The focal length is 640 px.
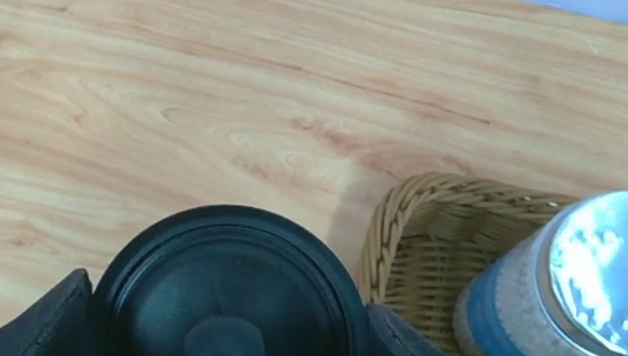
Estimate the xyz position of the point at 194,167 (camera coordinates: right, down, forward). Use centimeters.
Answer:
(-7.6, -0.6, 40.0)

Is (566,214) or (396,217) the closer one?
(566,214)

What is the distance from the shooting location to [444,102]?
1.383 feet

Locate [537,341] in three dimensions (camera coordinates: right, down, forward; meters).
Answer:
(0.085, 0.063, 0.249)

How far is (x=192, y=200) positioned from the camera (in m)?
0.391

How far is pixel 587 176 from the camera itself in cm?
40.5

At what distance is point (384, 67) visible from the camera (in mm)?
430

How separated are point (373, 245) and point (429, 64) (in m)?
0.162

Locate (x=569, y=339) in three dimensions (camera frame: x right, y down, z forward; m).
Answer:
(0.087, 0.056, 0.224)

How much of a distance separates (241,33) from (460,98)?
15.0 centimetres

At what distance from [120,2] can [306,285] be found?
1.206ft

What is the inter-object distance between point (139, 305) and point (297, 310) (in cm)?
3.3

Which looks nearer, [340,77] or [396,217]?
[396,217]

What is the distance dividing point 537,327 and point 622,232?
4.5 cm

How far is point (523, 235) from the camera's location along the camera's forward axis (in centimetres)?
35.0

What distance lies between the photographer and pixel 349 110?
0.417 metres

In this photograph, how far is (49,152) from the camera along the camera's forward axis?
1.314 feet

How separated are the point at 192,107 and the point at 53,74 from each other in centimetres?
10.0

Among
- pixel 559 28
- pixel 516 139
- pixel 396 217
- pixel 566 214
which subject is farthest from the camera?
pixel 559 28

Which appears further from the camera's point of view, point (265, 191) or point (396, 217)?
point (265, 191)

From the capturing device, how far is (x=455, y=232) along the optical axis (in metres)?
0.366

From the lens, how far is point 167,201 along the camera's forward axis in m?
0.390

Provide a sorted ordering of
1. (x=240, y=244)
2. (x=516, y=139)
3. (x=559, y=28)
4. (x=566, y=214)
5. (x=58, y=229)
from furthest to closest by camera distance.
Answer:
1. (x=559, y=28)
2. (x=516, y=139)
3. (x=58, y=229)
4. (x=566, y=214)
5. (x=240, y=244)
